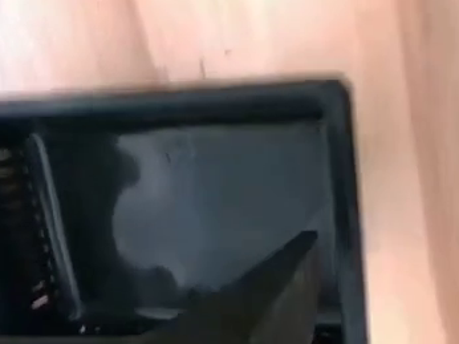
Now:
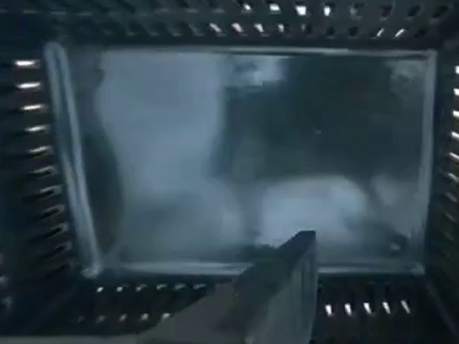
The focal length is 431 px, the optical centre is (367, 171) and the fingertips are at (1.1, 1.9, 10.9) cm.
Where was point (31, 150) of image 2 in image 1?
[22, 220]
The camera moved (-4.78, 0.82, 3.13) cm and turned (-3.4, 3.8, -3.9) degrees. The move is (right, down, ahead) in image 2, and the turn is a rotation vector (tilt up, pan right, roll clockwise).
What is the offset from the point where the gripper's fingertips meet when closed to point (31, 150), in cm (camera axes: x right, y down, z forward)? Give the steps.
Match in image 1: (22, 220)
Lens distortion: small
With the camera's turn undone = (22, 220) rotated by (3.4, -3.8, 3.9) degrees = (-28, 171)
Parallax in x = -28 - 31 = -59 px
Pixels from centre = -28 - 367 = -395 px
Depth = (focal length · move right - pixels from centre · move ahead) / parallax = (431 · (-4.78) - (-395) · 3.13) / (-59) = (-2060.18 - (-1236.35)) / (-59) = -823.83 / (-59) = 14.0 cm
Right of the camera ≈ -11.1 cm
Down from the camera ≈ -0.7 cm
Offset = (right, down, depth) - fingertips = (-11.1, -0.7, 14.0) - (1.1, 1.9, 10.9) = (-12.2, -2.6, 3.1) cm
Between the fingers? no
